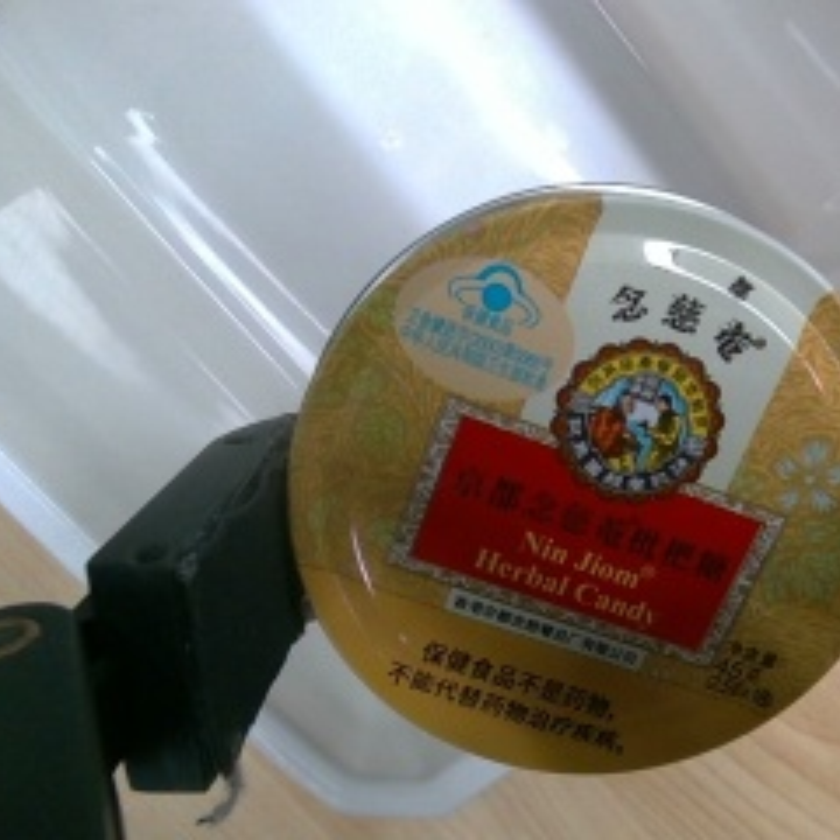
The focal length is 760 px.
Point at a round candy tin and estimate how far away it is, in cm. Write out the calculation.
Pixel: (600, 474)
Edge pixels: (464, 747), (728, 218)
Apparent span = √((728 - 464)² + (747 - 218)²) = 591 px
Actual span ≈ 5.9 cm
Distance = focal length × actual span / apparent span = 760 × 5.9 / 591 = 7.6 cm
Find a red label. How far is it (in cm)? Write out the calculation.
Pixel: (635, 565)
Edge pixels: (436, 485), (730, 589)
Apparent span = √((730 - 436)² + (589 - 485)²) = 312 px
Actual span ≈ 3.1 cm
Distance = focal length × actual span / apparent span = 760 × 3.1 / 312 = 7.6 cm
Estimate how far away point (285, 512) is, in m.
0.082
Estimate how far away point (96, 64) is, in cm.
22.5
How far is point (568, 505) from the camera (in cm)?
7.3
